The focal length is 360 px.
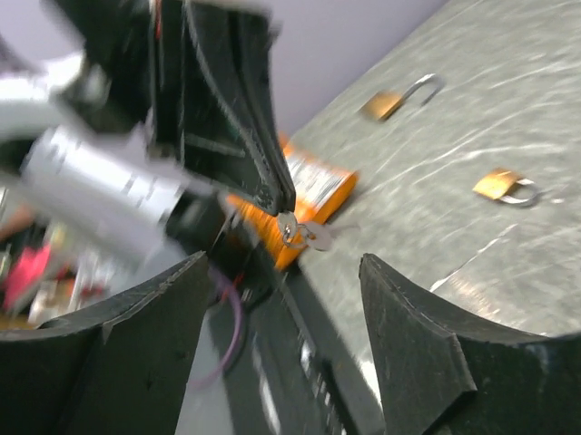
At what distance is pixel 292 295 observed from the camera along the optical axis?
479mm

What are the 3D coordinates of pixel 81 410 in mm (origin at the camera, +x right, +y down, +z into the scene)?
(-40, 36, 65)

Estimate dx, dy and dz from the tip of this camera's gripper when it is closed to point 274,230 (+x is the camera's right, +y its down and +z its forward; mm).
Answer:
(-29, 4, 389)

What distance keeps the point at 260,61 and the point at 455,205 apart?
30.0 cm

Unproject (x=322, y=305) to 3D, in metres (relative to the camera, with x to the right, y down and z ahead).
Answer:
(0.031, 0.110, 0.436)

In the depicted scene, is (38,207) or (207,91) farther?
(38,207)

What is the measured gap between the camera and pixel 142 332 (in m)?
0.085

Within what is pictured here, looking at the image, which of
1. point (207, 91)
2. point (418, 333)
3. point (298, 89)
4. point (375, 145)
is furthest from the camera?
point (298, 89)

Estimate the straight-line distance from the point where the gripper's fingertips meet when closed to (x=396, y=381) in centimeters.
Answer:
6.8

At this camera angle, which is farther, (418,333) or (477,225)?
(477,225)

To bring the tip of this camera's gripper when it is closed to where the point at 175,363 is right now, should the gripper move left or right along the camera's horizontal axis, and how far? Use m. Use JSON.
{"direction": "left", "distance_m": 0.031}

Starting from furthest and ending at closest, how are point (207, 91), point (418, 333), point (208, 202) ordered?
point (208, 202), point (207, 91), point (418, 333)

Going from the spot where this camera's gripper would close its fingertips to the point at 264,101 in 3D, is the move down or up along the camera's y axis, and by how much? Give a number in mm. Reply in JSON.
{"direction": "up", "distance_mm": 82}

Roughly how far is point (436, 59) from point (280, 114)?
0.323 m

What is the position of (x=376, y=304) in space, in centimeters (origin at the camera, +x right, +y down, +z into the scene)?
(2.6, 3.0, 11.9)

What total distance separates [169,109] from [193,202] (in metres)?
0.295

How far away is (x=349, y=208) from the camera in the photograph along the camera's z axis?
517 millimetres

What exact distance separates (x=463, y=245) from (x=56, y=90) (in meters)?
0.416

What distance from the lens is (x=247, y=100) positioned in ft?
0.635

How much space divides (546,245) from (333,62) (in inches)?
22.93

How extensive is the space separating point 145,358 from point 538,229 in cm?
36.7

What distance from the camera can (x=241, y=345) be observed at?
46.7 centimetres

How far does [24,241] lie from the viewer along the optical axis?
4.224ft

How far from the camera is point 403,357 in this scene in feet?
0.287

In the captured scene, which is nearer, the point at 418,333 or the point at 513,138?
the point at 418,333

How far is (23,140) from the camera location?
44.3cm

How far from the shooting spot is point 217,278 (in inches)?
22.18
